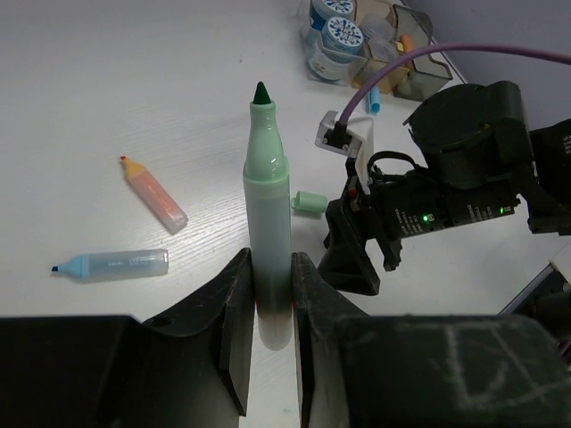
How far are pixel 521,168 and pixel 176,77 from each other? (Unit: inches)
around 16.1 in
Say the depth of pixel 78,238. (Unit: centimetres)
around 34.0 cm
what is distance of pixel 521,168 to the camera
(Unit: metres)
around 0.242 m
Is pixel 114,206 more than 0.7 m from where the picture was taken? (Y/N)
N
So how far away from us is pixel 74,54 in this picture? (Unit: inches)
around 16.5 in
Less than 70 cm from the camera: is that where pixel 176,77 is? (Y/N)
Y
